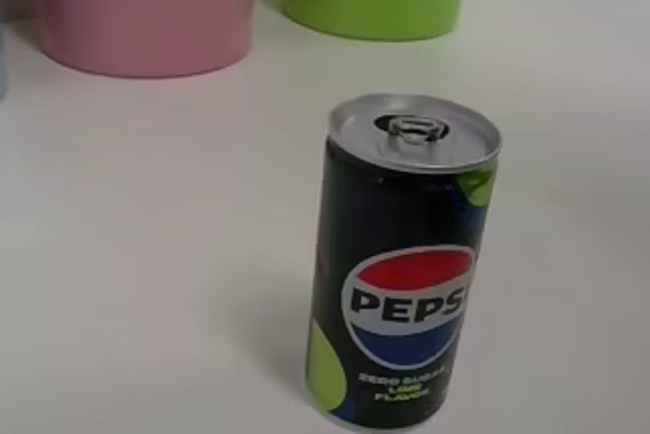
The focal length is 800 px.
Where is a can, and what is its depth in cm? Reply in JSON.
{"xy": [404, 206], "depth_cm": 22.5}
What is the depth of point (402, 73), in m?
0.564
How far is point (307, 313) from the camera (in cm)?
32.8
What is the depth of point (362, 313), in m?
0.248
